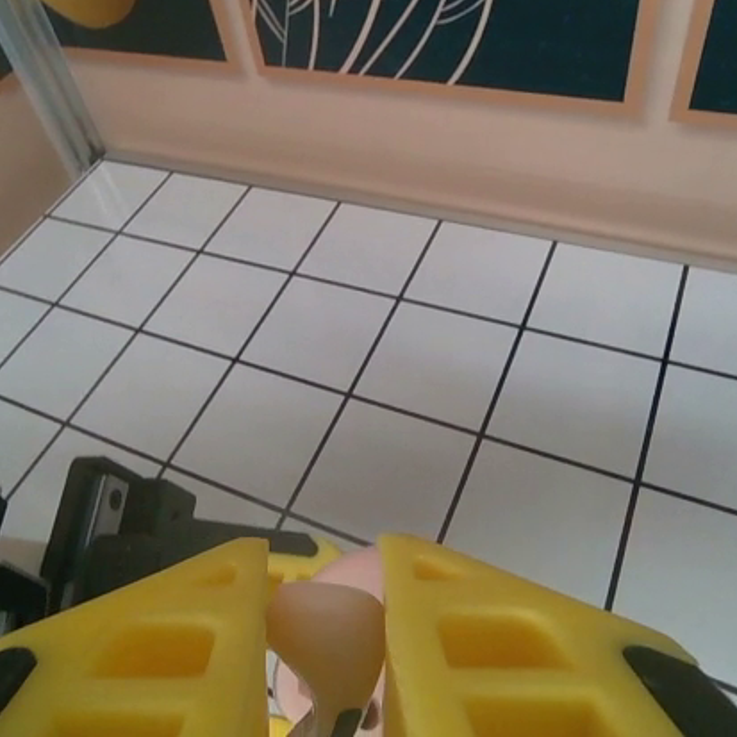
<question>Could you tell me the width of the white tile located at (573, 402) in cm? Number only.</question>
<answer>9.4</answer>
